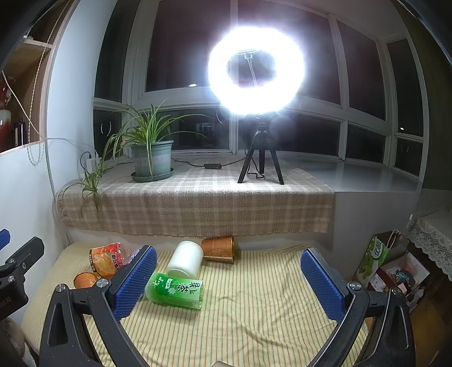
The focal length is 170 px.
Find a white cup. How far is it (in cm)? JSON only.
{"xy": [185, 259], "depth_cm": 36.5}
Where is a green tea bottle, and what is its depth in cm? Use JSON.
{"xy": [175, 291], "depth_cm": 28.9}
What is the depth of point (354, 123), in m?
1.063
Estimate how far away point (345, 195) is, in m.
0.442
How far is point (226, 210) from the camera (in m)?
0.434
